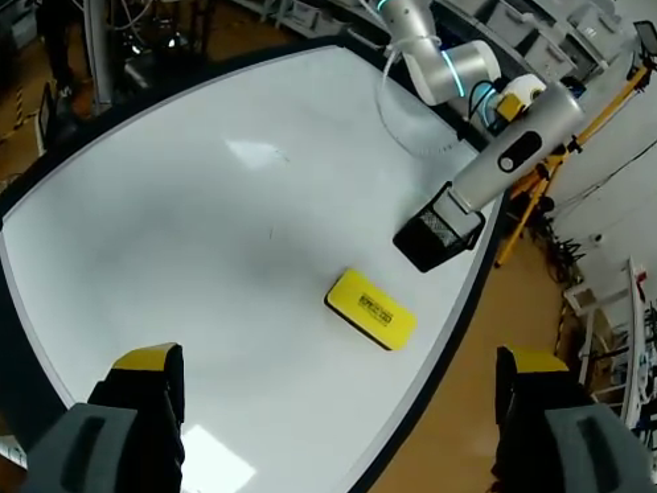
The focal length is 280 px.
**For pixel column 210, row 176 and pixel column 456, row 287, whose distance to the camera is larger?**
pixel column 456, row 287

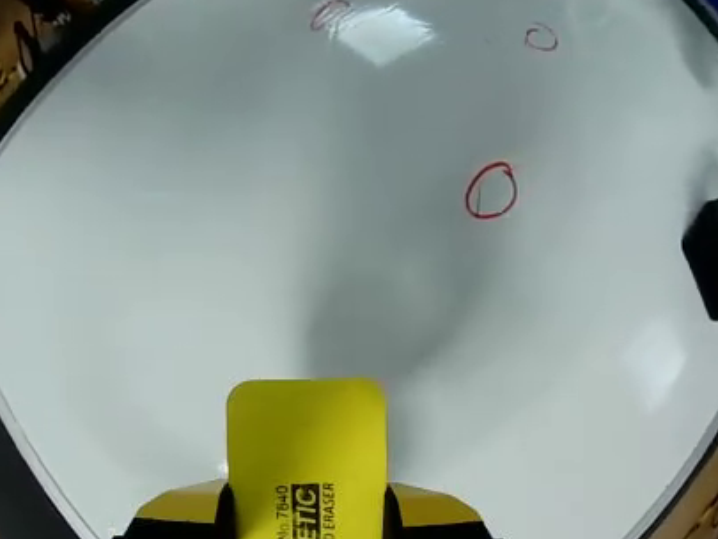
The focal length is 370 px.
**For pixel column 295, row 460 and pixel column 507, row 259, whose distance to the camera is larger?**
pixel column 507, row 259

